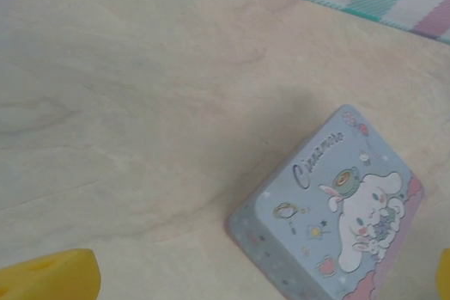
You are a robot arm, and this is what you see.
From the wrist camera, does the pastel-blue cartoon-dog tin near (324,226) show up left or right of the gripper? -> right
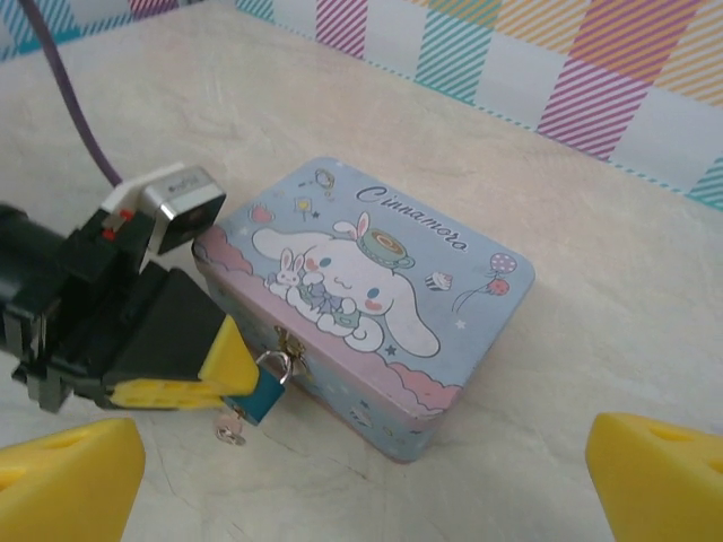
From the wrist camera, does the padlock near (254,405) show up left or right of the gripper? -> left
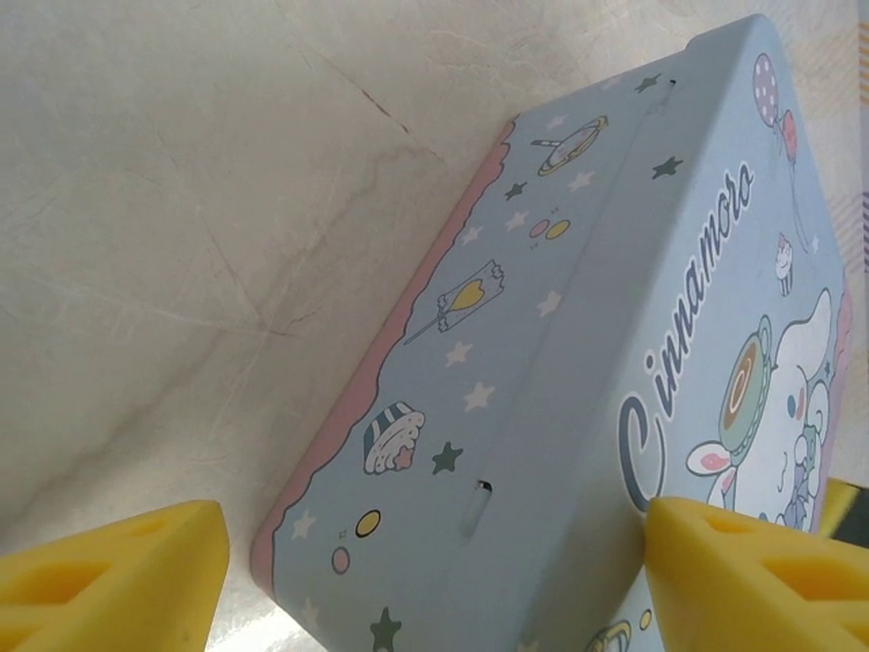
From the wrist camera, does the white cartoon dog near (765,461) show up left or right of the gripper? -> right
